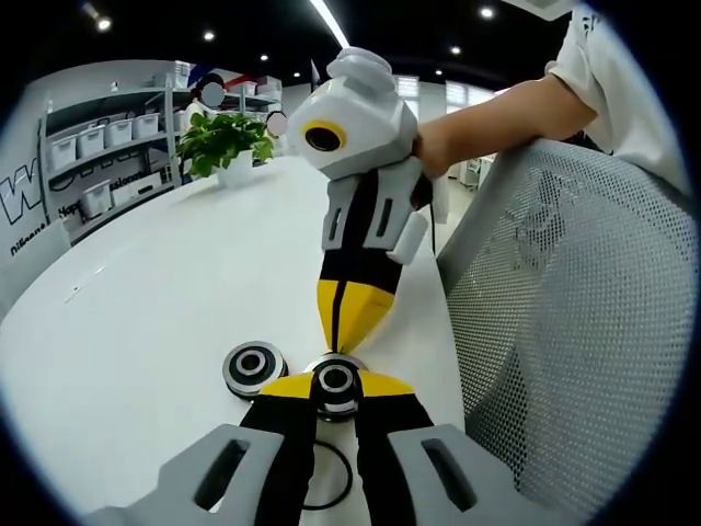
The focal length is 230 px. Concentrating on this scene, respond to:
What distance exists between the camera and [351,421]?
114mm

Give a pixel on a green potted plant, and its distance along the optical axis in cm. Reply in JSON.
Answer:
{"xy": [225, 136], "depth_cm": 59.7}

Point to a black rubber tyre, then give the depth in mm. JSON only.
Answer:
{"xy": [337, 379], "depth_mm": 122}

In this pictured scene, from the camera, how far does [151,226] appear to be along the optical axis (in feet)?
1.447

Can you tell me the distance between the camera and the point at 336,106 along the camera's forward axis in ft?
0.339

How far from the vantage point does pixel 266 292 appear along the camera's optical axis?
0.221 meters

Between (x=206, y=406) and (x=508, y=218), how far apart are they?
1.003 feet

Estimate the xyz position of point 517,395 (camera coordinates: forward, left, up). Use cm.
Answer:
(11.3, -12.4, -9.3)

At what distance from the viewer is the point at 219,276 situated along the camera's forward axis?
0.243 meters

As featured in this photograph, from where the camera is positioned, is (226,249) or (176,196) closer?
(226,249)

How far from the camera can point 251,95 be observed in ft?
9.081

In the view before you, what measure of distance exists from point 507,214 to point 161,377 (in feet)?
1.147

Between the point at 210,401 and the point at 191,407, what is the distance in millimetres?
17

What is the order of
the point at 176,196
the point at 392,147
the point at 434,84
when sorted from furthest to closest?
the point at 434,84 > the point at 176,196 > the point at 392,147

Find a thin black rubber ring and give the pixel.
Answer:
[349,479]

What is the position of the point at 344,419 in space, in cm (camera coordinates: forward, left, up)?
(11.2, 0.0, -8.7)

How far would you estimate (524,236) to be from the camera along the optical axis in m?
0.168

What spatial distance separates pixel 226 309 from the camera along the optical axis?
7.71 inches

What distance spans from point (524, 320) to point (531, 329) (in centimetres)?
1.2

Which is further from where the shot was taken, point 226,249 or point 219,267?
point 226,249
